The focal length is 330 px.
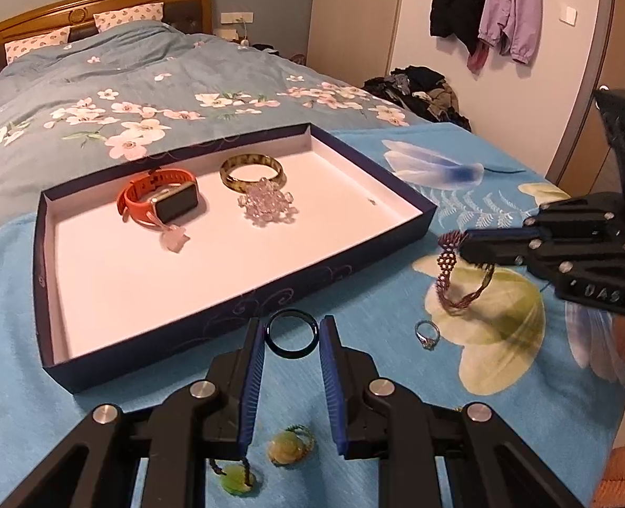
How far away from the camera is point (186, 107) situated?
70.1 centimetres

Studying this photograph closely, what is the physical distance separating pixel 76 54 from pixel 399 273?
1.845 metres

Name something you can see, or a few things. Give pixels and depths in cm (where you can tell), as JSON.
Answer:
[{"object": "dark ring", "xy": [292, 338]}, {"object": "orange watch", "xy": [160, 200], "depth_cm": 22.6}, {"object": "gold bangle", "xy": [252, 171]}, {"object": "silver ring", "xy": [426, 334]}, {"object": "bracelet", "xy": [458, 279]}, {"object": "navy tray", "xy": [234, 305], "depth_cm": 16.9}]

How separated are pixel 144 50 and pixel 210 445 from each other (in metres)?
1.737

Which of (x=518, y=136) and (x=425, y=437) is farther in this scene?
(x=518, y=136)

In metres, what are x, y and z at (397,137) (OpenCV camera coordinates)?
(0.124, -0.166, 0.437)

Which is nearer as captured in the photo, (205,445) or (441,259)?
(205,445)

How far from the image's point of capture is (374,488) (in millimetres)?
128

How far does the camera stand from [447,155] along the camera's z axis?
16.55 inches

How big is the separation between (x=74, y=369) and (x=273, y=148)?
28.9cm

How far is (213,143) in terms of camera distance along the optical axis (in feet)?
0.979

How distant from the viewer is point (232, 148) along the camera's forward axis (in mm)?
313

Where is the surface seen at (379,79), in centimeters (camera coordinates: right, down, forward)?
(39.3, -97.7, 161.6)

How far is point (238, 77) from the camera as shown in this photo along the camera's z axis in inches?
36.50

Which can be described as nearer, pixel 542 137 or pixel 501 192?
pixel 501 192

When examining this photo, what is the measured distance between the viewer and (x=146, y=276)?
0.203 meters

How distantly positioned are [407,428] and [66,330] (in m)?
0.202

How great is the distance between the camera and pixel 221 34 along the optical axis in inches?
73.65
